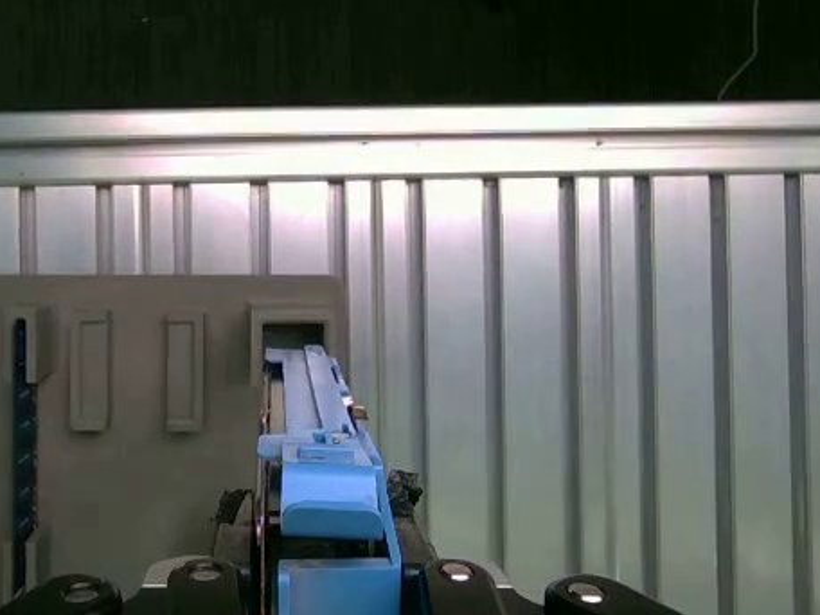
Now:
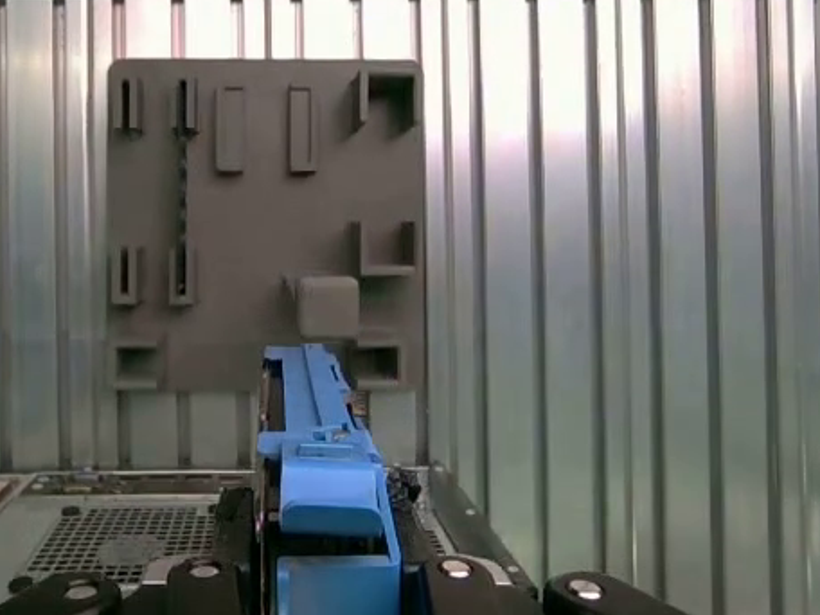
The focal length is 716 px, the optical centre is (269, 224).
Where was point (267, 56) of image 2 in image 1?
[142, 270]
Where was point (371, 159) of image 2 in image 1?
hidden
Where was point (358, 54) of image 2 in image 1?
[261, 268]
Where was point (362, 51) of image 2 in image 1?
[266, 263]
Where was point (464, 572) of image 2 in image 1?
on the gripper
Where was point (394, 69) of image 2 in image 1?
[299, 308]
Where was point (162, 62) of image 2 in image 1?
[4, 279]
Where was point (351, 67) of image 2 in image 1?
[248, 291]
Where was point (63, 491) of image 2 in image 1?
out of view
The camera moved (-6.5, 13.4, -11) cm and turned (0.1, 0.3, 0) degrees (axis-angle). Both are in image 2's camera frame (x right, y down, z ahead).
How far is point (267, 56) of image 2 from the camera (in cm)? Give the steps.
Same point in image 1: (142, 270)
Lens distortion: small
Without the rotation = (142, 270) rotated by (-0.1, -0.3, 0) degrees = (138, 271)
Parallax in y = 271 - 56 = 215 px
Pixels from centre = 271 - 224 = 47 px
Depth = (focal length · move down - pixels from centre · move ahead) / parallax = (716 · 13.4 - 47 · (-11)) / 215 = (9594.4 - (-517)) / 215 = 10111.4 / 215 = 47.0 cm
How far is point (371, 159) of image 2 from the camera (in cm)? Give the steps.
Same point in image 1: hidden, so can't triangulate
Depth ≈ 46.6 cm
